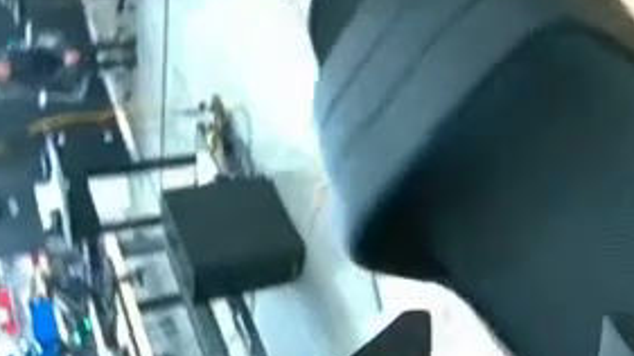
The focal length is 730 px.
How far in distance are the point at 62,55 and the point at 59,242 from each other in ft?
4.344

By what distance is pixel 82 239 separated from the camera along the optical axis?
424.6 centimetres

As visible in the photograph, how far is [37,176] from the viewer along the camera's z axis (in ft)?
14.605

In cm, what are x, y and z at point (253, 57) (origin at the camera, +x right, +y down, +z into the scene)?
(-31.1, -63.4, 405.7)

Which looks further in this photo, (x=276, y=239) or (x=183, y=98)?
(x=183, y=98)

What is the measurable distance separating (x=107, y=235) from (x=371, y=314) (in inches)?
68.09

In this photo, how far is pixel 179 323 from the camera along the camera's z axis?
159.05 inches

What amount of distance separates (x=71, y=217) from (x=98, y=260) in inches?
11.02

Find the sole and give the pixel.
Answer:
(594, 194)

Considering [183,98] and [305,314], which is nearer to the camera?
[305,314]

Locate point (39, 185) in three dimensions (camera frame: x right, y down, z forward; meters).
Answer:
(-1.504, 0.055, 4.431)

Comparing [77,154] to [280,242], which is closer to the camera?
[280,242]

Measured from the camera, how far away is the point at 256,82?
4083mm

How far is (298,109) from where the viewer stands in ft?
11.851

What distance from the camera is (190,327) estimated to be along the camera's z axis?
401.6 cm

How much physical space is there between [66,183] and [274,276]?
52.67 inches

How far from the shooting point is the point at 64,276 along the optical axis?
170.02 inches

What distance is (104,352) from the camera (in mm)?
4030
